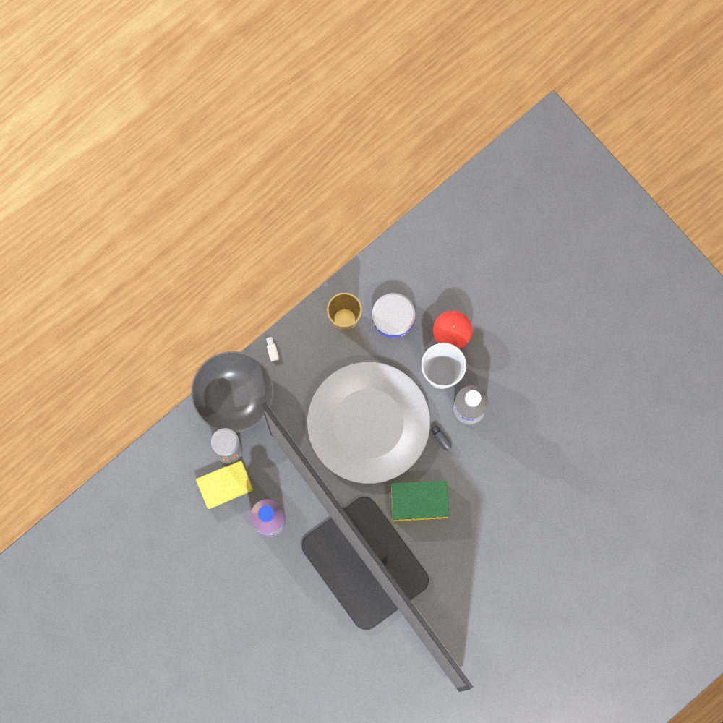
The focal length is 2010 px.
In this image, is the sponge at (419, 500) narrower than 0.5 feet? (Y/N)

Y

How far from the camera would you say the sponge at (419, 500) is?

The sponge at (419, 500) lies at roughly 12.8 feet from the camera.

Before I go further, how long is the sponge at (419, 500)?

The physical length of the sponge at (419, 500) comes to roughly 0.4 feet.

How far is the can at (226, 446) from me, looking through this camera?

The can at (226, 446) is at a depth of 12.5 feet.

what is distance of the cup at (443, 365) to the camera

The image puts the cup at (443, 365) at a depth of 13.0 feet.

